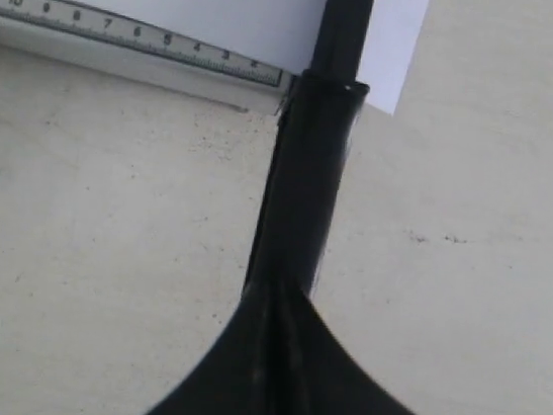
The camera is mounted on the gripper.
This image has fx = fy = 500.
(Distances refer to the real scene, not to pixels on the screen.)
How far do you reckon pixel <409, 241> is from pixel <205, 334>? About 9.3 centimeters, straight-line.
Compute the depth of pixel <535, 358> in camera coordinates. 21.6 centimeters.
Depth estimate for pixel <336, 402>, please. Roughly 7.1 centimeters from the viewpoint.
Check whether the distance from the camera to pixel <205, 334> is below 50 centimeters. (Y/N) Y
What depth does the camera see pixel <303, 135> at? 13.5 centimeters or so.
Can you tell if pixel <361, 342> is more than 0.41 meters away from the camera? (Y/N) N
